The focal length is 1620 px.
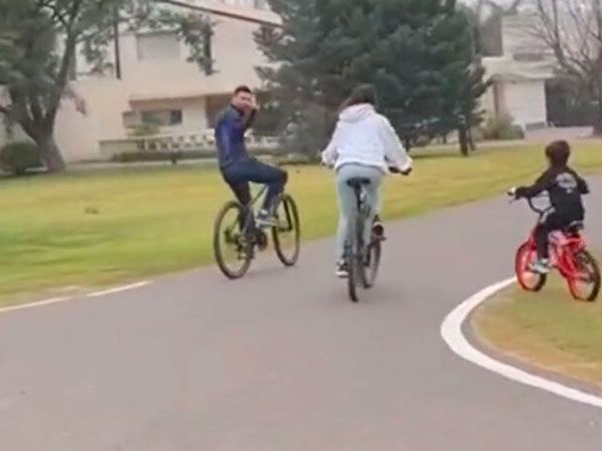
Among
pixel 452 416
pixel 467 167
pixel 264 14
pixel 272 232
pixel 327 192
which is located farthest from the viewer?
pixel 264 14

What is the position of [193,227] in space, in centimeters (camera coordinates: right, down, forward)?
(-155, 4, 2333)

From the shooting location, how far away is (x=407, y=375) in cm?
933

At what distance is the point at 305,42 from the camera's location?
5154 cm

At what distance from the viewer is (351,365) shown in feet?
31.9

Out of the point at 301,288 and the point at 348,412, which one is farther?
the point at 301,288

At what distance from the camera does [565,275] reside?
12.8 metres

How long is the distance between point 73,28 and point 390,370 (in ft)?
151

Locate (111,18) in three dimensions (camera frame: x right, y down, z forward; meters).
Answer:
(-6.51, -7.11, 55.66)

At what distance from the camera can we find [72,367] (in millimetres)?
10044

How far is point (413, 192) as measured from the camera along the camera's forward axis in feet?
99.8

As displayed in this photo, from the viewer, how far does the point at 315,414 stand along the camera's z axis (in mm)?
8245

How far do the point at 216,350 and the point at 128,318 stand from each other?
2104 millimetres

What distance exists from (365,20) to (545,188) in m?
38.0

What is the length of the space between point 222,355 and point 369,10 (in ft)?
137

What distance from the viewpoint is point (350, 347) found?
10430mm

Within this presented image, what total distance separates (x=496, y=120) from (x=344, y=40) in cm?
1751

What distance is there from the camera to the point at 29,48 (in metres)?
53.0

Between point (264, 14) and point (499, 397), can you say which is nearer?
point (499, 397)

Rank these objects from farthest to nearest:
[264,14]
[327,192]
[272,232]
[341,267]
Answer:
1. [264,14]
2. [327,192]
3. [272,232]
4. [341,267]

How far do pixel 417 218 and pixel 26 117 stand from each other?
113 ft

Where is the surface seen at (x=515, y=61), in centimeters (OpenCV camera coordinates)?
(1047, -801, 7947)

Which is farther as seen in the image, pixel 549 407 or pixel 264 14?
pixel 264 14
